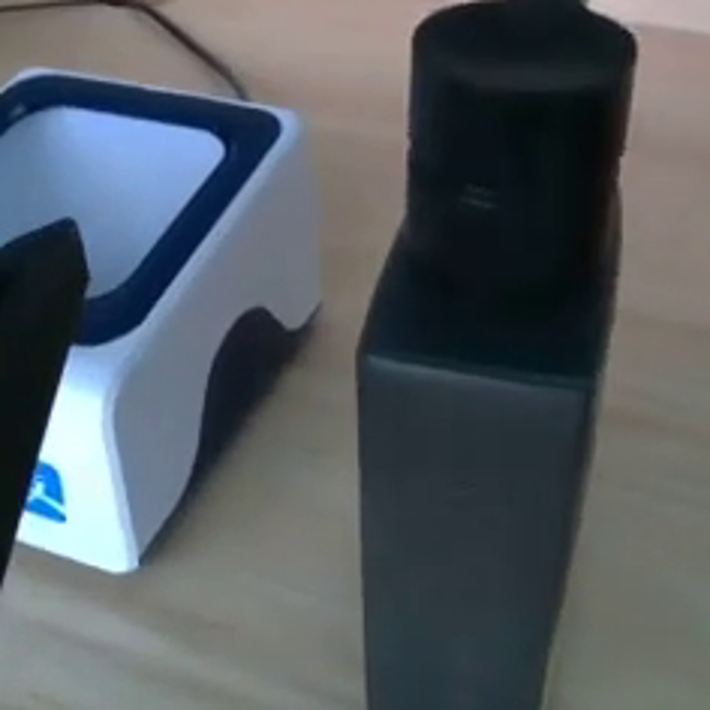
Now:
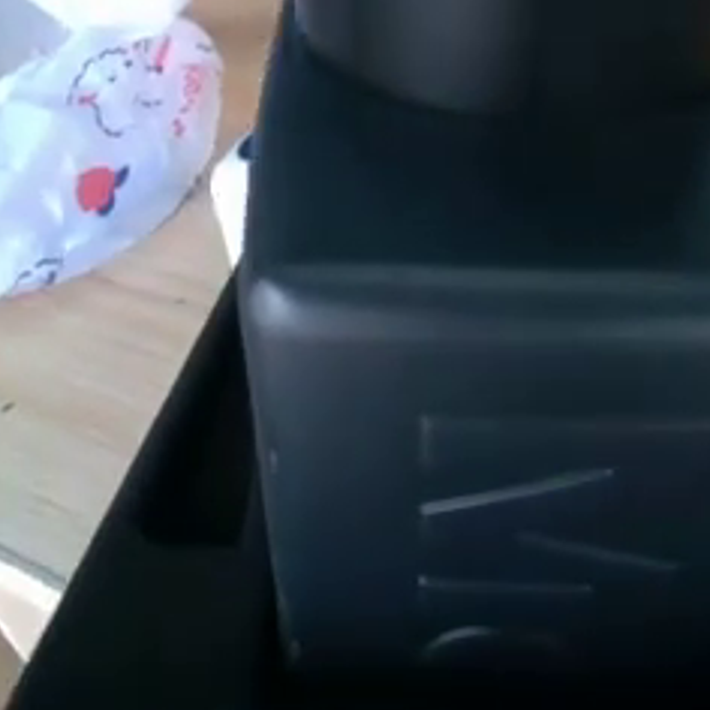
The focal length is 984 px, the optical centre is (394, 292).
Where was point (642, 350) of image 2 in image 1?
on the gripper
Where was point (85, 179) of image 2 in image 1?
out of view
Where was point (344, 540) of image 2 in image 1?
on the gripper
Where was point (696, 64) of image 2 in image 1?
on the gripper
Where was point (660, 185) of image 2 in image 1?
on the gripper
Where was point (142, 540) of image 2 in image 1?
on the gripper
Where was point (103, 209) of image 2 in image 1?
out of view
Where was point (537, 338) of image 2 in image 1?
on the gripper
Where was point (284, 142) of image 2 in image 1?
on the gripper
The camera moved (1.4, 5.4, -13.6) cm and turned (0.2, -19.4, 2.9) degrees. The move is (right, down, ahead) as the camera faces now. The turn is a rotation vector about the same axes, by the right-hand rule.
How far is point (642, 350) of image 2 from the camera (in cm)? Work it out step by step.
In image 1: it moves with the camera, so can't triangulate
Depth ≈ 5.4 cm
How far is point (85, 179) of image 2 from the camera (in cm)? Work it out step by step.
In image 1: out of view, so can't triangulate
Depth ≈ 46.5 cm
